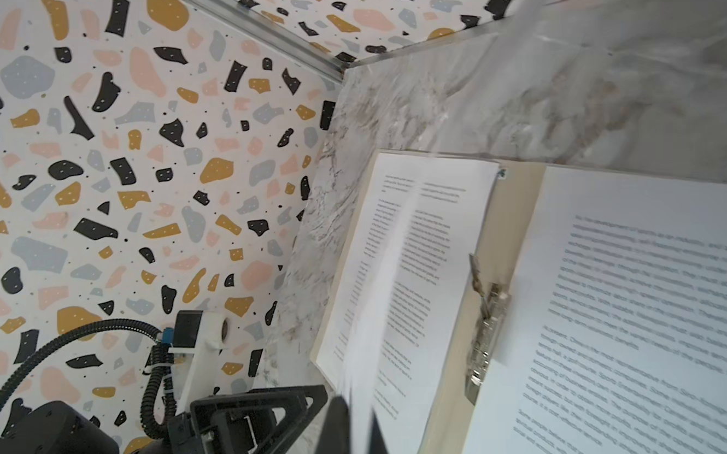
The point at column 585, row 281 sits 27.7 cm from the camera.
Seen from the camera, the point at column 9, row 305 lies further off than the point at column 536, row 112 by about 20.8 cm.
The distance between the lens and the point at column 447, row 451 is 33.9 cm.
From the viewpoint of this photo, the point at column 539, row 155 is 32.9 cm away.
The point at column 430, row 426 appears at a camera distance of 36.0 cm.
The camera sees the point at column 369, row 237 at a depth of 50.4 cm.
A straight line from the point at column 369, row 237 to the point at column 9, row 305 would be 55.8 cm long.
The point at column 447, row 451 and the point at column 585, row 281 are 18.3 cm apart.
